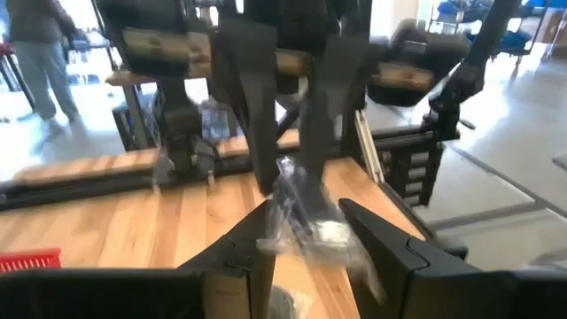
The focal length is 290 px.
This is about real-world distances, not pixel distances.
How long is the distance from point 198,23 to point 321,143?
92 millimetres

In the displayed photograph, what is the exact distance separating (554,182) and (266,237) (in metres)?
2.540

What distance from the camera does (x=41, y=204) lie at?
0.543 meters

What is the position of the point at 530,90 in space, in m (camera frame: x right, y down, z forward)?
(3.010, -0.876, 3.485)

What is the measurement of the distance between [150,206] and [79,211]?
0.131 metres

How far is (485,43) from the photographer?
1.884ft

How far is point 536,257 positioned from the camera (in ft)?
4.524

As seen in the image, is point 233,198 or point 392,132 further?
point 392,132

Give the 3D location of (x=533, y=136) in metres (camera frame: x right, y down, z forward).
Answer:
(2.149, -0.226, 2.452)

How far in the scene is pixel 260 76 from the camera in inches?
5.30

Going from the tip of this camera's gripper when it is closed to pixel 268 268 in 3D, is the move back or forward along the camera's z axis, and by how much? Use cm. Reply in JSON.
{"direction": "back", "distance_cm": 3.0}

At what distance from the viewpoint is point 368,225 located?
0.081 metres

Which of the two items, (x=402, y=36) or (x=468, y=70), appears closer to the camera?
(x=402, y=36)

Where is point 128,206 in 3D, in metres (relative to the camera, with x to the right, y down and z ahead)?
(-0.291, 0.082, 0.530)

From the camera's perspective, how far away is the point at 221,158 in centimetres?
62.3

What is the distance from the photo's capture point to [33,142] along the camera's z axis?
2892 millimetres

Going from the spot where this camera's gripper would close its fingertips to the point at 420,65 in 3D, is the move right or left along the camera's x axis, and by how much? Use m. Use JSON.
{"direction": "right", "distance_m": 0.067}

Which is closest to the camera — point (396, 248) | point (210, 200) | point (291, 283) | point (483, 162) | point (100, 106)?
point (396, 248)

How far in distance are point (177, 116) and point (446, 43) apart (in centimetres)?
46.2

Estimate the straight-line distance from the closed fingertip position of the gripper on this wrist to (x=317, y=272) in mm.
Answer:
300

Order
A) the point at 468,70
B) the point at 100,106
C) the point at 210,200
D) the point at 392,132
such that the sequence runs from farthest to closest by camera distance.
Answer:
the point at 100,106 → the point at 392,132 → the point at 468,70 → the point at 210,200

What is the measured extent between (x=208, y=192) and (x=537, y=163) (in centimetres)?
251.3

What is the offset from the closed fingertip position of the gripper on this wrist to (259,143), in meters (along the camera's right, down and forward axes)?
(-0.022, -0.027, 0.018)

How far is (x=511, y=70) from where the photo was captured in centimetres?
430.6

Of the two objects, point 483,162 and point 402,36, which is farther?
point 483,162

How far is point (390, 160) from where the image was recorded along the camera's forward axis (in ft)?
2.154

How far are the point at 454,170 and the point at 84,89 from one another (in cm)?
453.2
